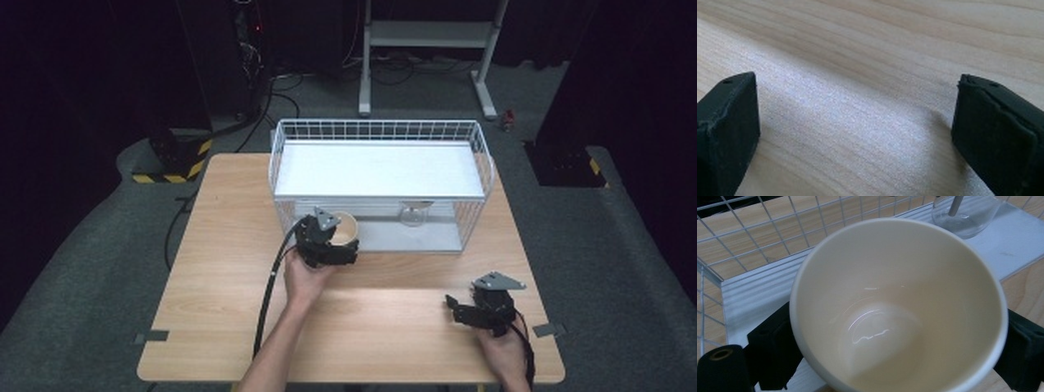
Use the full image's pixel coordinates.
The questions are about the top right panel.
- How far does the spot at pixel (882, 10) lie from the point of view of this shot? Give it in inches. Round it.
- 5 in
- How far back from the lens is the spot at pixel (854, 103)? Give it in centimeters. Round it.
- 11 cm
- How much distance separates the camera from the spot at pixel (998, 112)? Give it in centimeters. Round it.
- 8 cm
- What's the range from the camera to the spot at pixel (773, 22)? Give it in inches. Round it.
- 5 in
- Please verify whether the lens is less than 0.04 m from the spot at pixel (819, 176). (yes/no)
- no
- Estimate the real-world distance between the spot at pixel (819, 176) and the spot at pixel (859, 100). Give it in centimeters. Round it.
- 3 cm
